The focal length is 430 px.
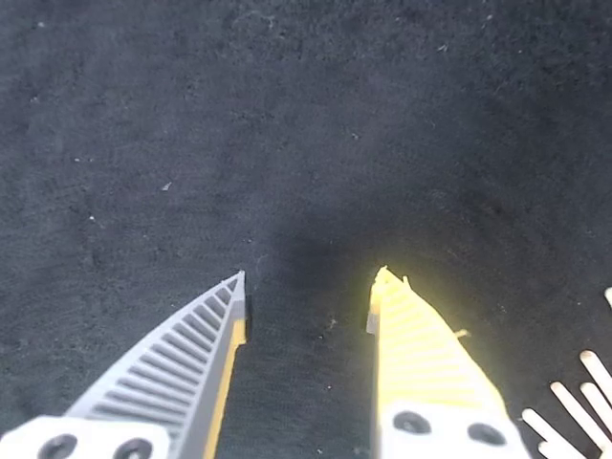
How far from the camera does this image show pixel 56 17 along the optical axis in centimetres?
11.6

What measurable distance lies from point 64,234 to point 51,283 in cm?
1.9

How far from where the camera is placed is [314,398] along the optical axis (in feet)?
0.55

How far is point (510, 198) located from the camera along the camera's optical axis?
14.2 cm

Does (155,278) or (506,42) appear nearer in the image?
(506,42)

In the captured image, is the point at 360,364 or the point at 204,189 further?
the point at 360,364

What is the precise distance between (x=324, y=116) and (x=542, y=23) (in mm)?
66

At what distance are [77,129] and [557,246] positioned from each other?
15.9 cm

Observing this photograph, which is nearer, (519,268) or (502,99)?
(502,99)

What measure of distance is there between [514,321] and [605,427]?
0.236 ft

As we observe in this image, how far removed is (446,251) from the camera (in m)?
0.15

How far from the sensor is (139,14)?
0.383ft

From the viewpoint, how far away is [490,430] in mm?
73

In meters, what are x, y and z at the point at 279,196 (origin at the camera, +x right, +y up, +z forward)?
(-0.005, 0.009, 0.137)

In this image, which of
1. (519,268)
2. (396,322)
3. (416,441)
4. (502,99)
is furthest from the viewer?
(519,268)

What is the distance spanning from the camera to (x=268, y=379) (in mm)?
164

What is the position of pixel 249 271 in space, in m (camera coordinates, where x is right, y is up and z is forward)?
(-0.016, -0.016, 0.147)

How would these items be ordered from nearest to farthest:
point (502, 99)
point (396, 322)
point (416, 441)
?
point (416, 441) < point (396, 322) < point (502, 99)

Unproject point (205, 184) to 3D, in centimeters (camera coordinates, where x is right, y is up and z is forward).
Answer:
(-2.8, 1.2, 13.5)

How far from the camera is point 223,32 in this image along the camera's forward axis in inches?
4.70

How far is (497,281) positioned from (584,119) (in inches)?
2.31

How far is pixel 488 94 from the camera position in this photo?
0.424 feet

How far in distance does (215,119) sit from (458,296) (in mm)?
103
